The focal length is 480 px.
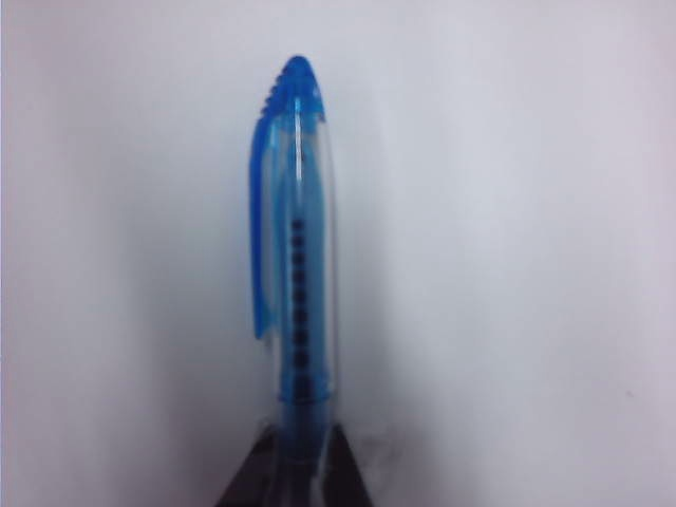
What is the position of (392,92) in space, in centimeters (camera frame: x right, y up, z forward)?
(1.0, 3.4, 10.1)

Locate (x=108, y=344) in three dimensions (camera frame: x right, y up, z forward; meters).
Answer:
(-0.049, -0.019, 0.100)

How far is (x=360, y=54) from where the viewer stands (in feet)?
0.327

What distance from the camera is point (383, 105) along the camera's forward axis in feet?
0.332

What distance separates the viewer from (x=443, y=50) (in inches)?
4.00

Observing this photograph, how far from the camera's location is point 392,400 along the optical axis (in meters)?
0.108

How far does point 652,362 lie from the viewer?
0.114 meters

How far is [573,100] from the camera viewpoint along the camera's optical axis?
0.347 feet

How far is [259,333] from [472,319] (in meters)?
0.047

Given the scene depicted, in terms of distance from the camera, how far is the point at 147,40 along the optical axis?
0.095 metres

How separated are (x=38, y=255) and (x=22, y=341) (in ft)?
0.060

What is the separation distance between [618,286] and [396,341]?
0.053 meters

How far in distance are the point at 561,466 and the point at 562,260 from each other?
4.9 centimetres

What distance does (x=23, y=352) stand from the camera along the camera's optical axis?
9.8 centimetres
